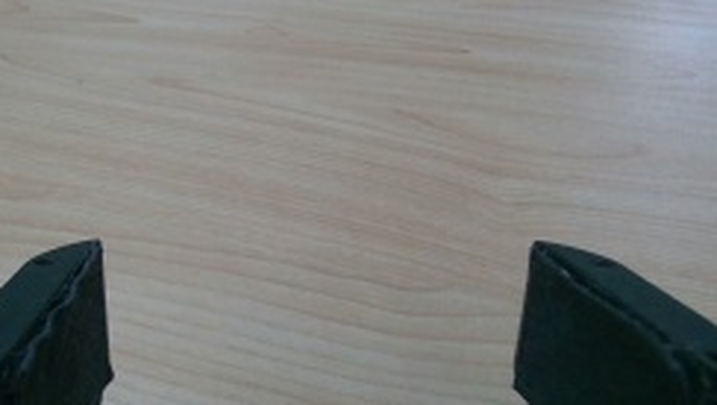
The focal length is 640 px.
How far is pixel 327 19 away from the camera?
346mm

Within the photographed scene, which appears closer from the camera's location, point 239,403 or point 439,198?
point 239,403

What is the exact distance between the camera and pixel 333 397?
7.09 inches

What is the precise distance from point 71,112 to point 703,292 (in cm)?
25.4

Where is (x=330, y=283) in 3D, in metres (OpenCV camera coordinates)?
(-0.010, 0.027, 0.211)

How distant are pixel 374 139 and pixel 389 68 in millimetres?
55

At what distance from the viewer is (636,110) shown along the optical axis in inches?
11.39

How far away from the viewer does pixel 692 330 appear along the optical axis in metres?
0.075

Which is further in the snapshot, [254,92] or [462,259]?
[254,92]

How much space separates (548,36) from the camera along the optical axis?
334 millimetres

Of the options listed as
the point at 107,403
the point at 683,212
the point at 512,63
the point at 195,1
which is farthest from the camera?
the point at 195,1

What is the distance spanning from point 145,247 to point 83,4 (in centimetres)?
20.7

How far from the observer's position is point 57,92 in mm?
290

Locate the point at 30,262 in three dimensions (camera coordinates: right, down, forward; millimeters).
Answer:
(-46, 8, 83)

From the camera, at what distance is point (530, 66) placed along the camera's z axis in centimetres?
31.4

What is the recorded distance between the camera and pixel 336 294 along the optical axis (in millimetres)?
208

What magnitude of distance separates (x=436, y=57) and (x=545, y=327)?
9.48 inches

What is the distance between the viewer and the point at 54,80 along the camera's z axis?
0.297m

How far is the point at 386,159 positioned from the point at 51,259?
0.184 metres

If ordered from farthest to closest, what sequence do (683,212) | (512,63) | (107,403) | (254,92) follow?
1. (512,63)
2. (254,92)
3. (683,212)
4. (107,403)

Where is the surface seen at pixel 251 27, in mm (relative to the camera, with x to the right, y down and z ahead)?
(-57, -92, 338)

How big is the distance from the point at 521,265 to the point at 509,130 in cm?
7.5

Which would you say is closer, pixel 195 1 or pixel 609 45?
pixel 609 45
